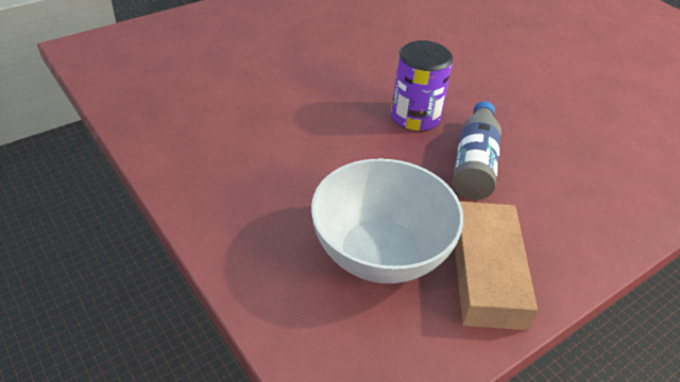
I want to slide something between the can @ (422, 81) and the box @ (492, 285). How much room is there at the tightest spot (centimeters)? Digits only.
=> 17.5
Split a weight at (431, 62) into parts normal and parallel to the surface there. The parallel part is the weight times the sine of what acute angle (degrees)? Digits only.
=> 2
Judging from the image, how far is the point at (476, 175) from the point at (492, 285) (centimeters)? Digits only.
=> 16.7
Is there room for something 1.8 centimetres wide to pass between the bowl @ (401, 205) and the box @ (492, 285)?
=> no
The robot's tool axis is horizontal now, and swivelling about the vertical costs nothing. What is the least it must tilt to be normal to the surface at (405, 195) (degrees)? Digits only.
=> 31
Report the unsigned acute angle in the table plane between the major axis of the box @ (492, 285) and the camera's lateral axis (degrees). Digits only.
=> 87
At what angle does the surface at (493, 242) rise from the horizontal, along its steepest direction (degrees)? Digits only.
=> 0
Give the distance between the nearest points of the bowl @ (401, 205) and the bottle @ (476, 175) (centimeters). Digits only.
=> 5.7
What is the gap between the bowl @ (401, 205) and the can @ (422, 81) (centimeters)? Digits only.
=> 14.7
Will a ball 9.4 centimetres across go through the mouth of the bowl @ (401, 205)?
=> yes
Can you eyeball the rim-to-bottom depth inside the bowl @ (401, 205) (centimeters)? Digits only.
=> 6.6
